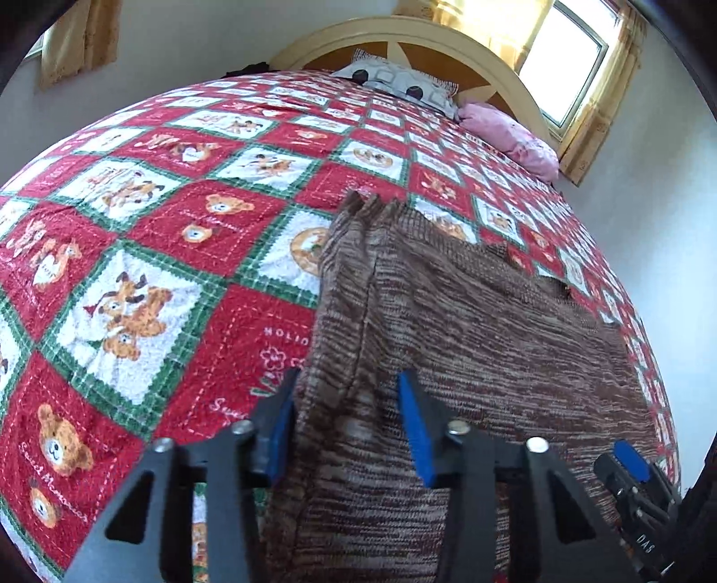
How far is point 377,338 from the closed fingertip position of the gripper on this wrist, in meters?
0.02

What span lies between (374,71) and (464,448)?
4.763ft

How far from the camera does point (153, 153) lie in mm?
204

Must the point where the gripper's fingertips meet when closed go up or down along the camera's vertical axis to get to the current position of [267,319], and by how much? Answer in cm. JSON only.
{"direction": "up", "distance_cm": 2.8}

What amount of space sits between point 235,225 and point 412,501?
0.19m

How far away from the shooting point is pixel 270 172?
230 mm

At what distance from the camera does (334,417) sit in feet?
0.33

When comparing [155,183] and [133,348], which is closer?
[133,348]

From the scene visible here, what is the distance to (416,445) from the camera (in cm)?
8.1

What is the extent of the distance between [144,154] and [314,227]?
0.728 feet

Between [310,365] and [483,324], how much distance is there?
127 millimetres

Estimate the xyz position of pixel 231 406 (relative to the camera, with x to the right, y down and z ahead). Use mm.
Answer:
(-51, 43, 105)

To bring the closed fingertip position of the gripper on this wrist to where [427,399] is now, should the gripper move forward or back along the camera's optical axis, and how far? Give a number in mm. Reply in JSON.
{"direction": "back", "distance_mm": 37}

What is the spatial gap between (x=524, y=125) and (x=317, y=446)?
1821 millimetres

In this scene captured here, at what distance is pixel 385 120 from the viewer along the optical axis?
0.54 meters

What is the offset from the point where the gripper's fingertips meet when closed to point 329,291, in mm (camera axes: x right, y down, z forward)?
(-10, -42, 4)

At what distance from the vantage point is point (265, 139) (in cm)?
27.4

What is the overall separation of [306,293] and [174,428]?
10.1cm

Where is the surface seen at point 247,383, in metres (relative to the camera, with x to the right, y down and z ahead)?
(-0.046, 0.035, 0.113)

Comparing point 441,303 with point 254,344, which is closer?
point 254,344

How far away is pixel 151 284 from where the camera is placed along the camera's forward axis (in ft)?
0.41

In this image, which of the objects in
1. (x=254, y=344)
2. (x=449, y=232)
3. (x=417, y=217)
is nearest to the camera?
(x=254, y=344)

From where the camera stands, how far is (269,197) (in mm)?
204

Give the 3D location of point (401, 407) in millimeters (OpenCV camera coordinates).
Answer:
(21, 42, 106)

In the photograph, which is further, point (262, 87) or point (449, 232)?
point (262, 87)

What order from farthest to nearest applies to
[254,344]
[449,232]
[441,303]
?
[449,232], [441,303], [254,344]

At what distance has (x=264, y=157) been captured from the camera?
245 millimetres
